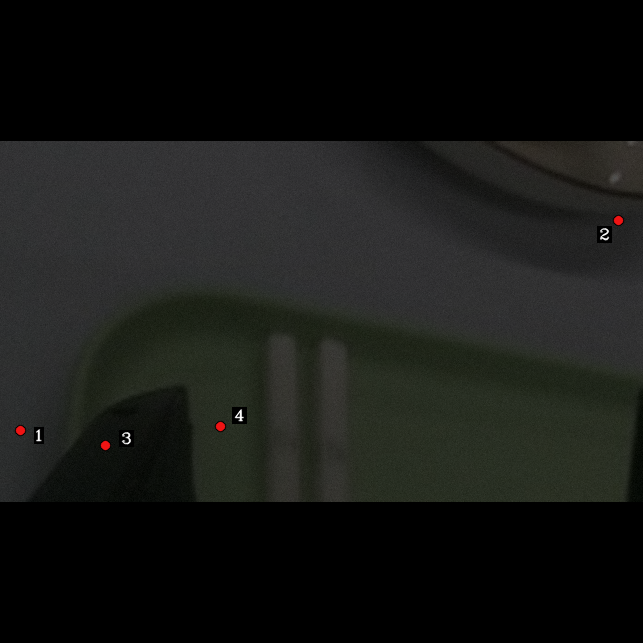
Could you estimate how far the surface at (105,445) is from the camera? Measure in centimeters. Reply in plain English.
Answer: Roughly 8.3 cm.
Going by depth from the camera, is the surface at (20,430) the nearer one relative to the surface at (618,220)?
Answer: yes
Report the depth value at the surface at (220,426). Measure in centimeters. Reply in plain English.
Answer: 17.6 cm from the camera.
